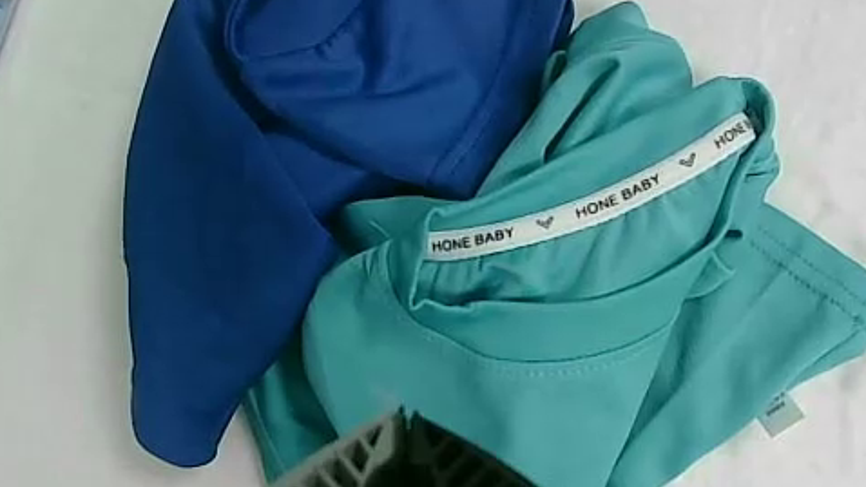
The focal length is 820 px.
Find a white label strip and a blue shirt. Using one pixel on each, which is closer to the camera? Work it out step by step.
White label strip: at (607, 203), depth ≈ 25.8 cm
Blue shirt: at (363, 53), depth ≈ 30.7 cm
Comparison: 25.8 < 30.7
Closer to the camera: white label strip
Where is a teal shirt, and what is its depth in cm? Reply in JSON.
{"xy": [595, 319], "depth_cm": 25.8}
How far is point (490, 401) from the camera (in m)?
0.262
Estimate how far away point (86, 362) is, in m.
0.360
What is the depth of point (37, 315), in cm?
37.0
